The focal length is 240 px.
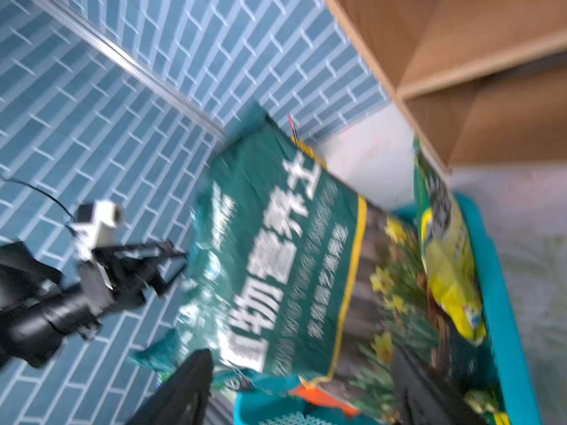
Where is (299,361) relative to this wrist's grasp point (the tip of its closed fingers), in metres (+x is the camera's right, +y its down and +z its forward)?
(0.006, 0.043, 0.068)

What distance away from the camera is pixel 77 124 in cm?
65.2

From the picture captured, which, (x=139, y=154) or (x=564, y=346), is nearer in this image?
(x=564, y=346)

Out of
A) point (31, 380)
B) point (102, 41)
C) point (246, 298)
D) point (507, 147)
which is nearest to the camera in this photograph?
point (246, 298)

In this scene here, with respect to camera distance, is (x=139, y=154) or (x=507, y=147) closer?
(x=507, y=147)

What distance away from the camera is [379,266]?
0.201 metres

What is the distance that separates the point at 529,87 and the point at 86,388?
977mm

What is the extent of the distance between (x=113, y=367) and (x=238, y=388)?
17.79 inches

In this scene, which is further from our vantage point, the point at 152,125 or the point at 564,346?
the point at 152,125

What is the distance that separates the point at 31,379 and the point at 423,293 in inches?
29.52

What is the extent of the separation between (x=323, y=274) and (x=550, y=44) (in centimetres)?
23.5

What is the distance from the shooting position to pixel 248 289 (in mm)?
172

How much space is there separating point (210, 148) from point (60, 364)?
25.47 inches

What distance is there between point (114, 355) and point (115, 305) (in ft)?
1.447

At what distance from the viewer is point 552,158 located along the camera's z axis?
0.264 m

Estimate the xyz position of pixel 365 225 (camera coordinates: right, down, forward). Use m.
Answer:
(0.074, 0.011, 0.209)

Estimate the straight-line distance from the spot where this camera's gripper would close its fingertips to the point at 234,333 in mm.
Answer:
80

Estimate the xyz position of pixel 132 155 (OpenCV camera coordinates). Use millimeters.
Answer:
(-432, -151, 712)

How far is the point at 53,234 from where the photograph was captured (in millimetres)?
583

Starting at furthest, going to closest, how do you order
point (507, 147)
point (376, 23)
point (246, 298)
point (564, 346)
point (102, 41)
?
point (102, 41), point (507, 147), point (376, 23), point (564, 346), point (246, 298)

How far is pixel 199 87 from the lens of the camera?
761 millimetres

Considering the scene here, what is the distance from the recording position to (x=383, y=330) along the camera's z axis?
0.609 ft

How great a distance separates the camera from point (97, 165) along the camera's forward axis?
65.7cm

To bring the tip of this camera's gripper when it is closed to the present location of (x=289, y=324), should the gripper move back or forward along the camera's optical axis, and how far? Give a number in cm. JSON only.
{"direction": "forward", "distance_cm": 7.9}

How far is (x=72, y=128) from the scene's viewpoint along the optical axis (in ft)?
2.110

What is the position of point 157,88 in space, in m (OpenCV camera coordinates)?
(-0.389, -0.360, 0.774)

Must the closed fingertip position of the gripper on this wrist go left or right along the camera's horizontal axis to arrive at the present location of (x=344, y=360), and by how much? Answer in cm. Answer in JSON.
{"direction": "right", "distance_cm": 3.9}
